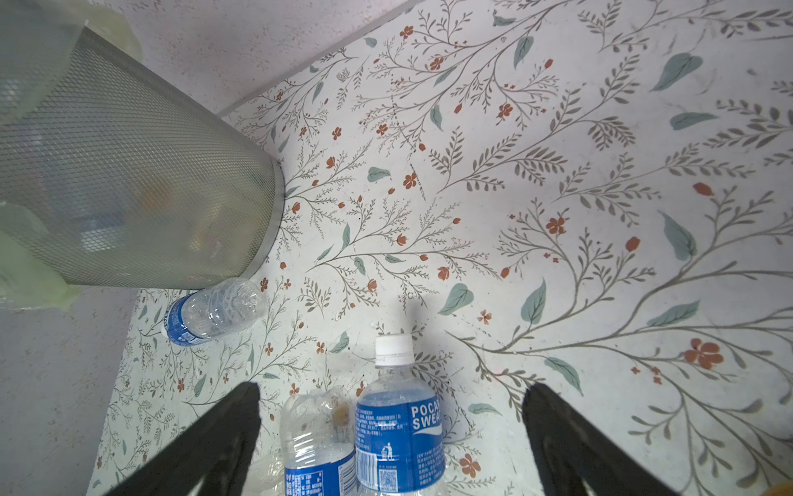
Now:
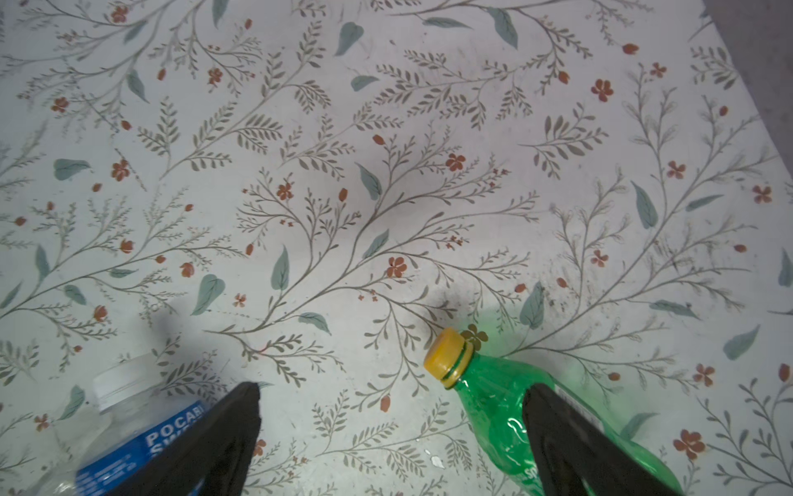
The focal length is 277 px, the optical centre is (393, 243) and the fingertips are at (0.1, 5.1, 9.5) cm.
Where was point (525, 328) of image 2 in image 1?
out of view
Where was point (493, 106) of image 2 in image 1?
out of view
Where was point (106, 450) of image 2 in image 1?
[381, 400]
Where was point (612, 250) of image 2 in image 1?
out of view
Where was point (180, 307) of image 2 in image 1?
[430, 302]
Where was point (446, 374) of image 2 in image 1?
out of view
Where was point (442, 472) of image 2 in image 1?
out of view
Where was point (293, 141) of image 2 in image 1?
[576, 177]
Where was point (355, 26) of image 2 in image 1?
[690, 57]
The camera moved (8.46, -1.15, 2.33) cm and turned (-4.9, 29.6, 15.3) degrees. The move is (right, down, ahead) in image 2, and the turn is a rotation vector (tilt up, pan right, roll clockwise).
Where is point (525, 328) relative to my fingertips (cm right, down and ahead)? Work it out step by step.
Match in image 1: out of view, so can't triangulate
Depth ≈ 21.0 cm
Right of the camera ≈ 10.0 cm
Down from the camera ≈ 6.1 cm
From the fingertips = (right, down, depth) - fingertips = (10.0, 6.1, 21.0) - (0.1, 5.1, 9.5) = (9.9, 1.0, 11.5) cm
Would closing now pinch that exact spot? no
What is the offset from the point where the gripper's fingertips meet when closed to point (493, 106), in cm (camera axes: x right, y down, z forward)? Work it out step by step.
Match in image 1: out of view, so can't triangulate
Depth ≈ 22.6 cm
Right of the camera ≈ 8.2 cm
Down from the camera ≈ -10.3 cm
From the fingertips = (right, down, depth) - fingertips = (8.2, -10.3, 22.6) - (0.1, 5.1, 9.5) = (8.1, -15.4, 13.1) cm
Would closing now pinch that exact spot? no
